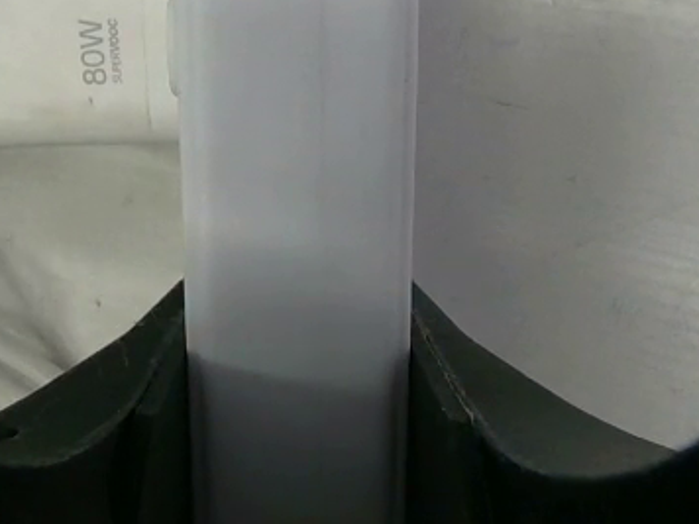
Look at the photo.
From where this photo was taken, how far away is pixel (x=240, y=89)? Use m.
about 0.093m
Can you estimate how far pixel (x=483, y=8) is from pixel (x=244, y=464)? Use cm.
about 10.5cm
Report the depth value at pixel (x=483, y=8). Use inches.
about 6.3in
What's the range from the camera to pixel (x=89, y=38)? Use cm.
about 11.6cm
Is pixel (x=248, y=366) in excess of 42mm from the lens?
yep
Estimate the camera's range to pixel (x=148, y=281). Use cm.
about 20.1cm
